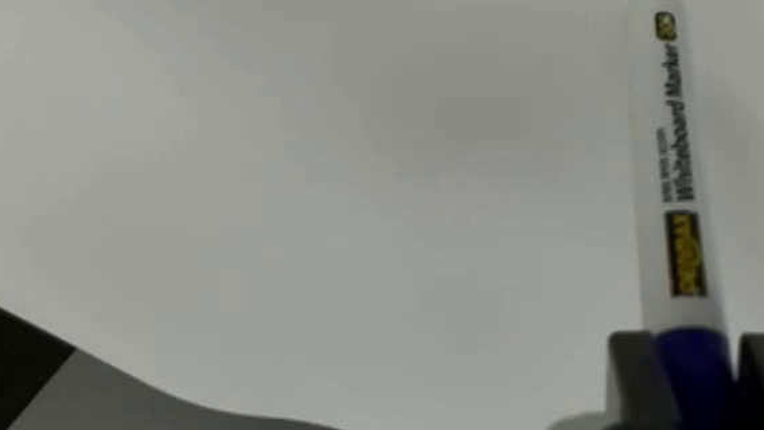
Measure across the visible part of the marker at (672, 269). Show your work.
True size ≈ 1.3 cm
Endpoints: (640, 274), (713, 265)
Apparent size = sqrt((713 - 640)^2 + (274 - 265)^2) = 74 px
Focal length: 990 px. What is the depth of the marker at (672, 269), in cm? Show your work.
Distance from the camera = focal length * true size / apparent size = 990 * 1.3 / 74 = 17.4 cm
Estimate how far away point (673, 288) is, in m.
0.173
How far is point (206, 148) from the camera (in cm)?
32.5
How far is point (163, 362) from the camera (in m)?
0.375
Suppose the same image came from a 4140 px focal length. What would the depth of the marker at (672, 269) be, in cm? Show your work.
Distance from the camera = focal length * true size / apparent size = 4140 * 1.3 / 74 = 72.7 cm
